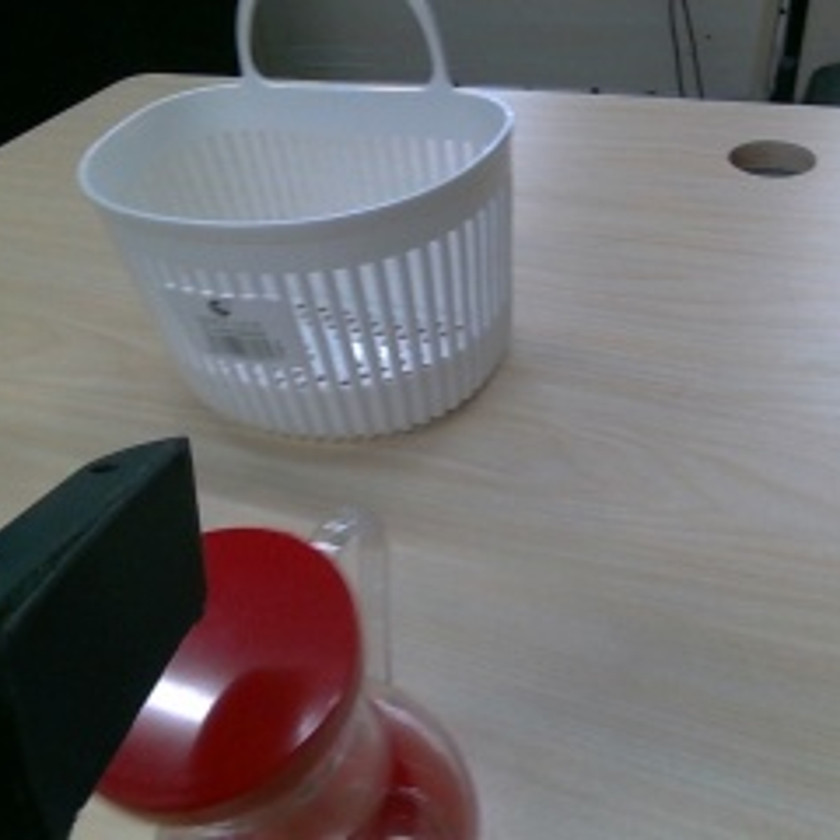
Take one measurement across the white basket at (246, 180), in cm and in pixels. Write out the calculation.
Actual size: about 14.6 cm
Edge pixels: (156, 309), (509, 116)
Size in the image = sqrt((509 - 156)^2 + (309 - 116)^2) = 402 px
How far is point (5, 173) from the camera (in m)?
0.54
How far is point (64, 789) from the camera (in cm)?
6.5
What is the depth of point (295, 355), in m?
0.27
